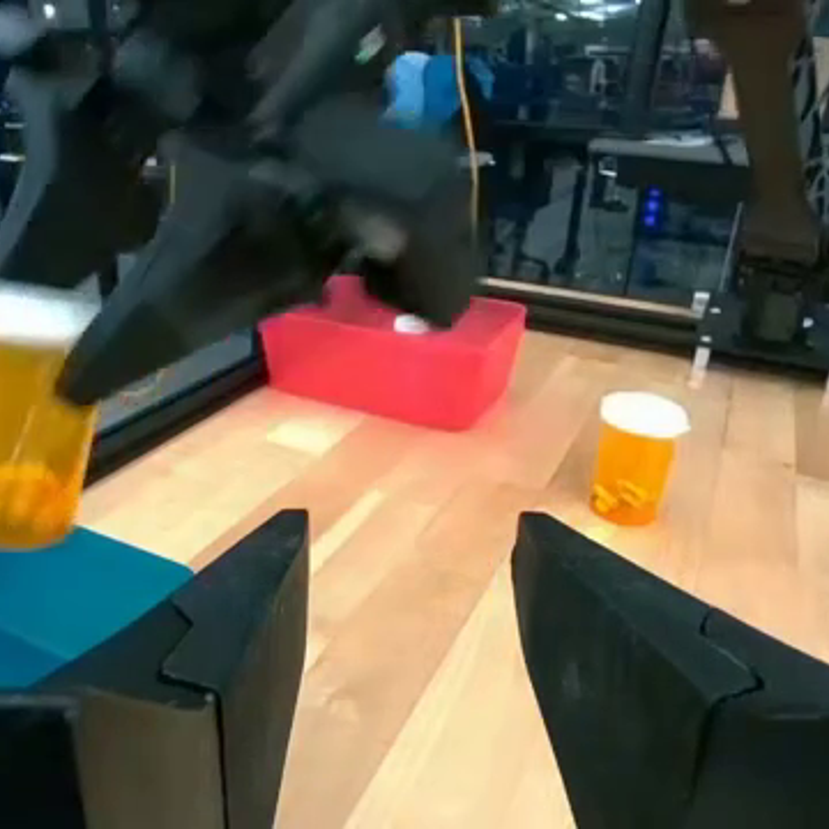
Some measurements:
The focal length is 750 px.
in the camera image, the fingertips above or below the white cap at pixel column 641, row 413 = below
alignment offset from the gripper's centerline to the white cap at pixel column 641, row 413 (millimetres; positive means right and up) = 154, -83
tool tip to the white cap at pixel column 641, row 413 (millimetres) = 346
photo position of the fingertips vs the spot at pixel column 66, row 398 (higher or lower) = lower
